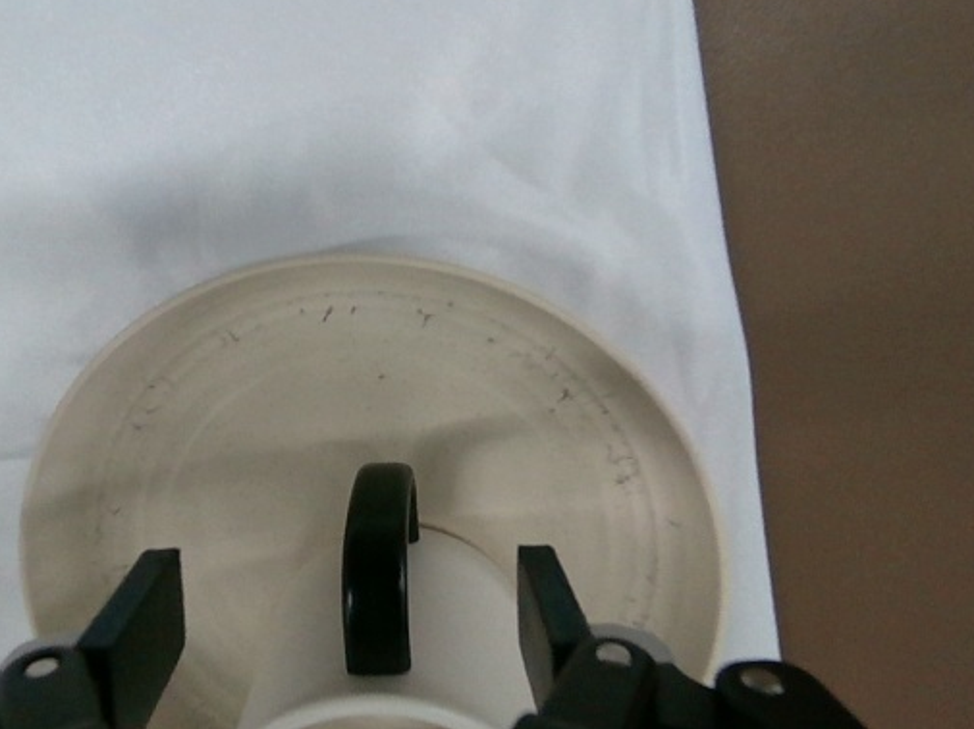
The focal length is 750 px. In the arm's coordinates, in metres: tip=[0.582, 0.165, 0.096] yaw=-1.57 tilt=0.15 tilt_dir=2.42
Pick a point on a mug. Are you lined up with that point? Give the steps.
Mug: pixel (432, 647)
Going straight down, the gripper lands at: (361, 524)
Gap right in the picture ≈ 0.018 m
Gap up in the picture ≈ -0.033 m
Picture right, in the arm's axes = (cos(yaw), sin(yaw)) = (cos(-1.57), sin(-1.57)) = (0.001, -1.000)
Picture up, in the arm's axes = (-sin(yaw), cos(yaw)) = (1.000, 0.001)
Move = gap right · picture right + gap up · picture up = 0.018 · (0.001, -1.000) + (-0.033) · (1.000, 0.001) = (-0.033, -0.018) m
New position = tip + move = (0.582, 0.165) + (-0.033, -0.018) = (0.549, 0.147) m
Distance to move = √((-0.033)² + (-0.018)²) = 0.038 m
Lined up (within 0.02 m)? 0.038 ≥ 0.02, so no
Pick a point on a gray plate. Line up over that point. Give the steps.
Gray plate: pixel (220, 394)
Going straight down, the gripper lands at: (361, 524)
Gap right in the picture ≈ -0.053 m
Gap up in the picture ≈ 0.012 m
Picture right, in the arm's axes = (cos(yaw), sin(yaw)) = (cos(-1.57), sin(-1.57)) = (0.001, -1.000)
Picture up, in the arm's axes = (-sin(yaw), cos(yaw)) = (1.000, 0.001)
Move = gap right · picture right + gap up · picture up = -0.053 · (0.001, -1.000) + 0.012 · (1.000, 0.001) = (0.012, 0.053) m
New position = tip + move = (0.582, 0.165) + (0.012, 0.053) = (0.594, 0.218) m
Distance to move = √(0.012² + 0.053²) = 0.054 m
Already lined up (within 0.02 m)? 0.054 ≥ 0.02, so no
